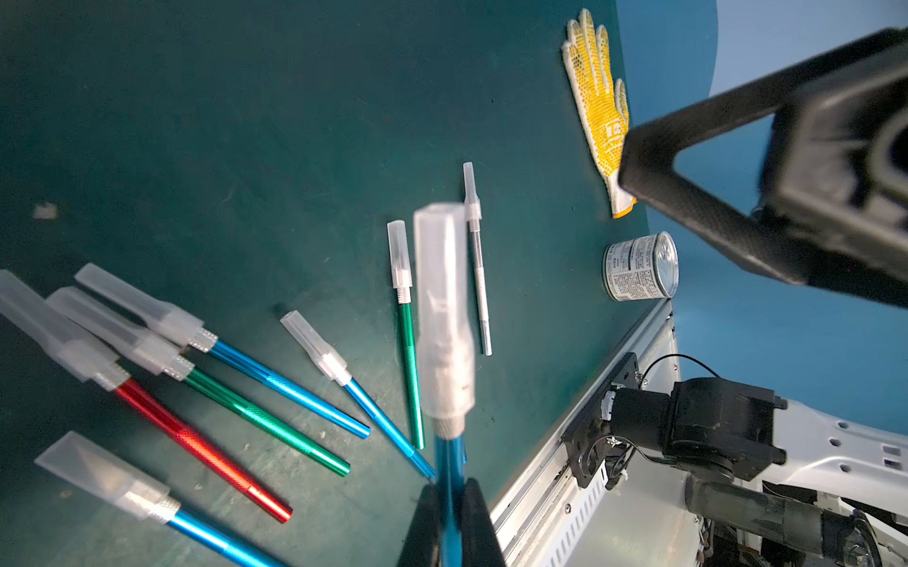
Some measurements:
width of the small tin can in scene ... 0.092 meters.
